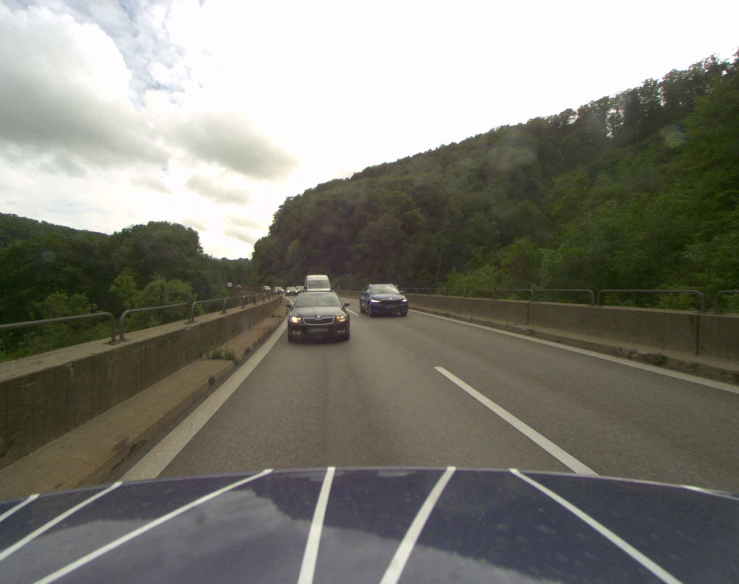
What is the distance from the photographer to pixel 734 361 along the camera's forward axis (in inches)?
243

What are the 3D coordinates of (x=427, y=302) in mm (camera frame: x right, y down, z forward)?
(3246, 584, 21399)

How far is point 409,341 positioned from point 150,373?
7314mm

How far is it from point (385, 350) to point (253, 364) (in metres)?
3.43

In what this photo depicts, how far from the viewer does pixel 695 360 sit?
6739 millimetres

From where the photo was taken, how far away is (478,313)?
15.0m

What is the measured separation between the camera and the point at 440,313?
1796 cm

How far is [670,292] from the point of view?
739 inches

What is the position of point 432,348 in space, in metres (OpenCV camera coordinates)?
(1.54, 1.47, 9.46)

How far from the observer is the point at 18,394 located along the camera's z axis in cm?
269

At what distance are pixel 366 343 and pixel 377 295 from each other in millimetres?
9087

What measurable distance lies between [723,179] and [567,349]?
91.5 feet

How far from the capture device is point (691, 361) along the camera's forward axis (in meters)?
6.82

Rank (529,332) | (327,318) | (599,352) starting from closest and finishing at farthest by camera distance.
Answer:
(599,352), (327,318), (529,332)

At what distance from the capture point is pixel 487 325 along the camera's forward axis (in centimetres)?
1291

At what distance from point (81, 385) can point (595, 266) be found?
3170cm

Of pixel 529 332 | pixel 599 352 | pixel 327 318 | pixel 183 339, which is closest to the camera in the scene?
pixel 183 339

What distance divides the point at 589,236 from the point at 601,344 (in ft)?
74.7

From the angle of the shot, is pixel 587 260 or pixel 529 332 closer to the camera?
pixel 529 332

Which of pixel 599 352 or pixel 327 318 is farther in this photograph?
pixel 327 318

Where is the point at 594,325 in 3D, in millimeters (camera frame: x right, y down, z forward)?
(5183, 768, 8975)

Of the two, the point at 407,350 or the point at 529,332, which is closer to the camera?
the point at 407,350

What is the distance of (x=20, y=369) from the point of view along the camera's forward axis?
2911cm
